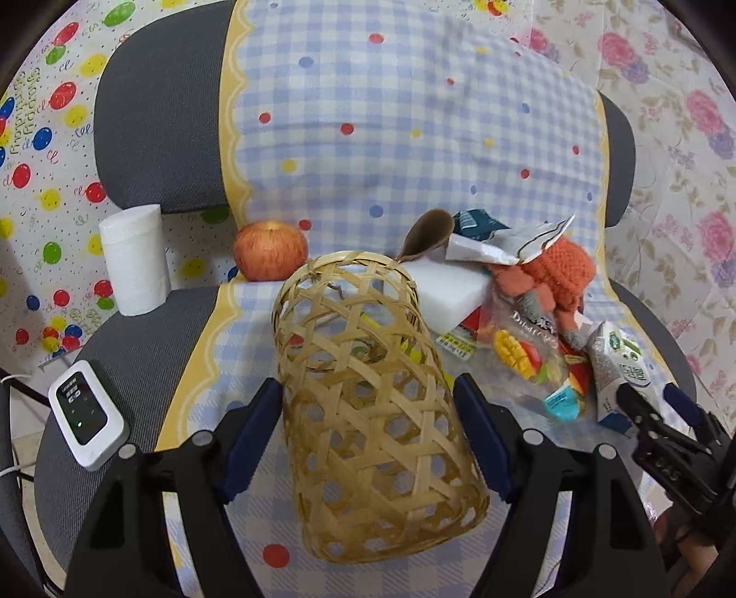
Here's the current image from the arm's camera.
Input: Does the point at x=273, y=81 lie farther from the camera than the checked cloth at x=414, y=138? Write 1 for yes and 0 for no.
Output: 0
Input: Tell me the distance between the camera and the point at x=562, y=407. Report lengths in centimetres.
Output: 16.1
Input: I need to know which of the point at x=530, y=353 and the point at x=601, y=285 is farther from the camera.
Output: point at x=601, y=285
Input: The point at x=340, y=397 is how far from the camera, in centimetres?
Output: 9.4
Input: So how far away from us is the point at x=144, y=187 in this picture, in centimetres?
Output: 21.7
Input: Compute the norm of the vector from the checked cloth at x=414, y=138 to the point at x=273, y=81. Report lengths in centimetres.
Output: 15.7
Input: What's the z-distance of the point at x=589, y=297 from the camera, in centimetres?
Output: 33.6
